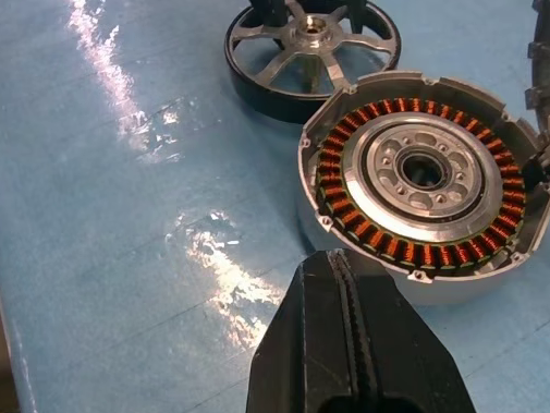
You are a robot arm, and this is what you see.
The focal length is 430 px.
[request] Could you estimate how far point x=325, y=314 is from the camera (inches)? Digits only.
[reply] 3
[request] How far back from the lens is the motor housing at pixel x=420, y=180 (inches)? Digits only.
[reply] 7
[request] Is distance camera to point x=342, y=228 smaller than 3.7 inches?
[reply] nope
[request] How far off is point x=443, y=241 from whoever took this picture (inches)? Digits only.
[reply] 6
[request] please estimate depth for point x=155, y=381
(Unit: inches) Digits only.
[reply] 6
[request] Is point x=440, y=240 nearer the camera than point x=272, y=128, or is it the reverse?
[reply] point x=440, y=240
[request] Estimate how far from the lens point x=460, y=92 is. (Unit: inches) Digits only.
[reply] 7
